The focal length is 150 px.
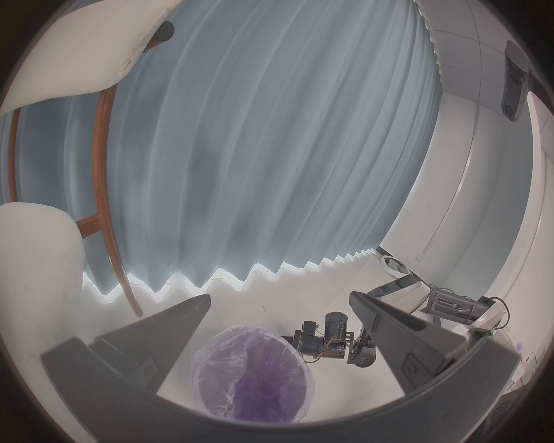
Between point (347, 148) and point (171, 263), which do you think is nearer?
point (171, 263)

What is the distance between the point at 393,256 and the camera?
1776 millimetres

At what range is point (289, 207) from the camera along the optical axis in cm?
70.9

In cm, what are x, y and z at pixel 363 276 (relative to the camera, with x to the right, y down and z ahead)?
(80.2, 49.6, 121.1)

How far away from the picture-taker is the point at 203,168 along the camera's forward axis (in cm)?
39.9

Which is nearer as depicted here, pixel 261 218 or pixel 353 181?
pixel 261 218

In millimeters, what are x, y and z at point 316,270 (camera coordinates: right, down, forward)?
(297, 357, 1058)

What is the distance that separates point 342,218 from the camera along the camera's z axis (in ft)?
3.087

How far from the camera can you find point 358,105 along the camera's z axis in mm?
487

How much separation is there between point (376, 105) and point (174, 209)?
1.010 meters

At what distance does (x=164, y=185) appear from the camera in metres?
0.354

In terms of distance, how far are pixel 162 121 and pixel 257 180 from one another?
1.159ft

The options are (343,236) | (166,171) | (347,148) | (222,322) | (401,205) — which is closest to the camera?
(166,171)

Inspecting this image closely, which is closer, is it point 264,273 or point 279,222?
point 279,222

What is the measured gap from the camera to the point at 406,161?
41.26 inches

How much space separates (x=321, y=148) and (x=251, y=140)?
12.43 inches

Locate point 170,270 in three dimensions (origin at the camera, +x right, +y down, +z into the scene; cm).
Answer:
(-44.6, 20.2, 53.9)

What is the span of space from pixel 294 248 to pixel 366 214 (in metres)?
0.685

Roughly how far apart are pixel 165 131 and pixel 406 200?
2.467 m

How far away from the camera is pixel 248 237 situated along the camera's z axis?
617 mm

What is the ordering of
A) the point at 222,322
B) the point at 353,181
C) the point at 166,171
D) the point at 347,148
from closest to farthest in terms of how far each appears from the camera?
the point at 166,171, the point at 222,322, the point at 347,148, the point at 353,181

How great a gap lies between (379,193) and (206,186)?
122.3 centimetres

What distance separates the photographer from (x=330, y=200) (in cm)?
77.2
